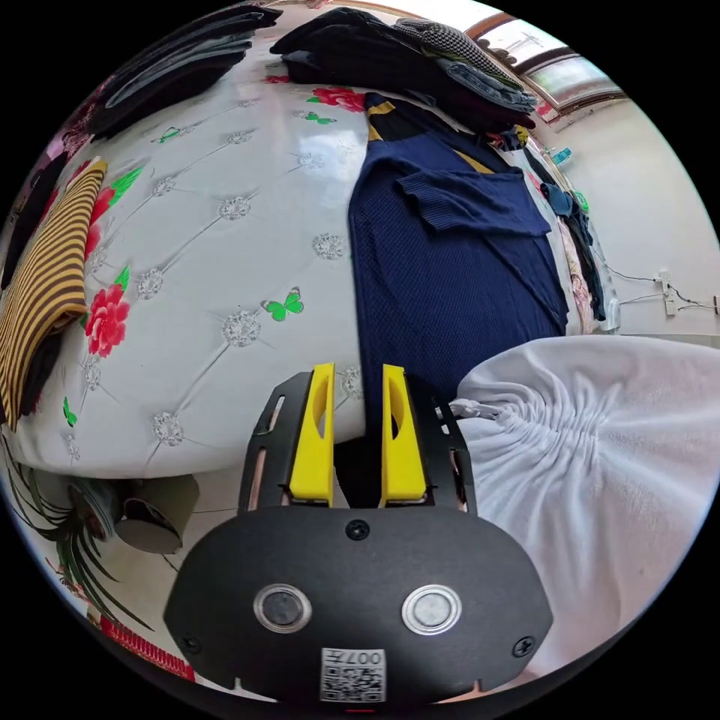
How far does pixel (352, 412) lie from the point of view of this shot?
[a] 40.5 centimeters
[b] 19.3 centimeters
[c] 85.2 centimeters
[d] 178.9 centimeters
[b]
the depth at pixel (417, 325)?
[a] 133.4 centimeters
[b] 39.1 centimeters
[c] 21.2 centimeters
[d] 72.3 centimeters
[c]
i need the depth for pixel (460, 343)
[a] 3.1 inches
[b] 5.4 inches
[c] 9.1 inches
[c]
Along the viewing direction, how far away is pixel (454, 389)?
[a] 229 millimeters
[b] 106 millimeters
[a]
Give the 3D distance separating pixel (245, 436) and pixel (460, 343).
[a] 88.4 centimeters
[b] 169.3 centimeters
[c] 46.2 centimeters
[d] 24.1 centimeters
[d]
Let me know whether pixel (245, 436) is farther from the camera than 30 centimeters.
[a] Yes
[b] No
[b]
